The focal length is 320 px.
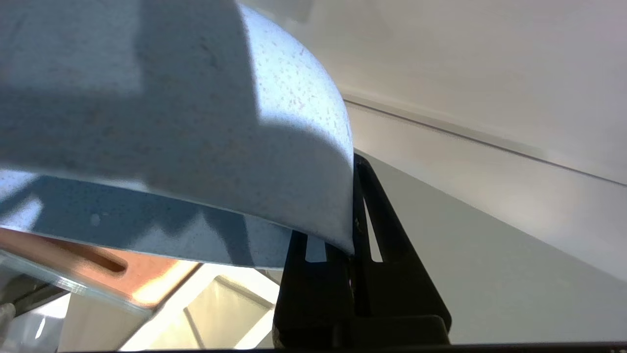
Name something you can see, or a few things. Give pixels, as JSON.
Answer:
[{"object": "pale blue-grey bowl", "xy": [196, 123]}]

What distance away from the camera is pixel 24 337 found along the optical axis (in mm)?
472
